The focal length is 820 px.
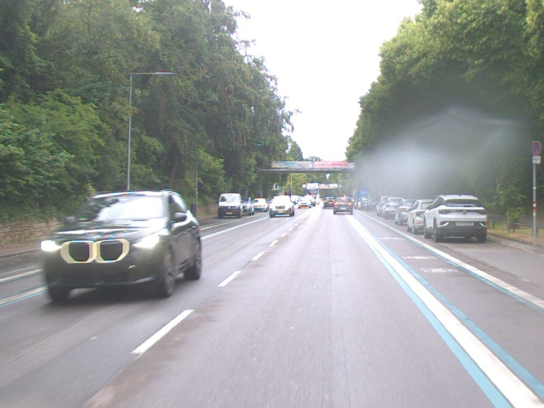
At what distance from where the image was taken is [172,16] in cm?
5299

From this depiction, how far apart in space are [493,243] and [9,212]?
17395mm

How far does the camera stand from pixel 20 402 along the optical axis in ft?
21.3

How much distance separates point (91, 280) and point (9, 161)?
17822mm

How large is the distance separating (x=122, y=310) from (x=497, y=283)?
676cm

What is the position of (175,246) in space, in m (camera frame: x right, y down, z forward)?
(-1.53, 0.65, 13.42)

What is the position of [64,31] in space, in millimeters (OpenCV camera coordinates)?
(-11141, -8907, 45889)

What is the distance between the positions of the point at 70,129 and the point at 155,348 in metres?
27.8

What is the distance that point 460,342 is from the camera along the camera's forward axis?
28.2 ft

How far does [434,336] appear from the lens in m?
9.05

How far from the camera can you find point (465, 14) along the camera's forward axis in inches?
987

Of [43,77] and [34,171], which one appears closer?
[34,171]

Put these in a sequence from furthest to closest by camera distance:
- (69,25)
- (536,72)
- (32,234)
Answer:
(69,25), (32,234), (536,72)

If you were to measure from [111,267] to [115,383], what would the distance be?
6.35m

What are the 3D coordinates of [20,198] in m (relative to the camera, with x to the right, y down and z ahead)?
(-9.72, -0.20, 33.27)

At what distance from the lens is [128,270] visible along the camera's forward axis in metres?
13.5

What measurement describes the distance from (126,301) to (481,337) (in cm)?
615

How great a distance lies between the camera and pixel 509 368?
23.9ft

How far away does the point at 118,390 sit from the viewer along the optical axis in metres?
6.74

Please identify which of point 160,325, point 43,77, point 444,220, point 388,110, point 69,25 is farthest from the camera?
point 388,110

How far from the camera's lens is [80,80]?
45479mm

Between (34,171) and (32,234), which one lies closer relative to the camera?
(34,171)

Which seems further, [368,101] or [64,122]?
[368,101]
